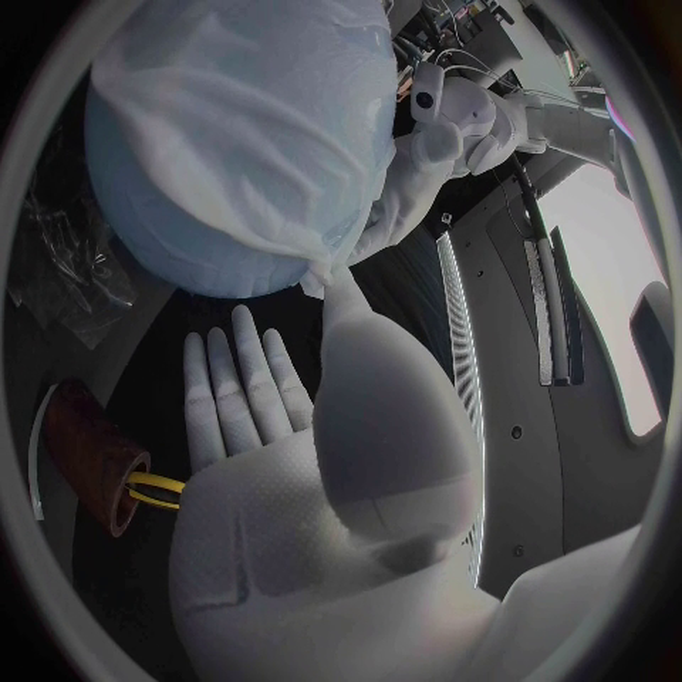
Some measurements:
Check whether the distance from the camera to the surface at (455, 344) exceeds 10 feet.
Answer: no
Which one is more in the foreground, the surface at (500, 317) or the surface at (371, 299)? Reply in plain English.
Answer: Looks like the surface at (371, 299).
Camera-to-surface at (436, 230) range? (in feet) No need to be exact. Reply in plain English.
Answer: 9 feet.
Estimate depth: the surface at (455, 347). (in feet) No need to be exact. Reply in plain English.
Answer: About 5 feet.
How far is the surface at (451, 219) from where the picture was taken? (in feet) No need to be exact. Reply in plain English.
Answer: Somewhere near 8 feet.
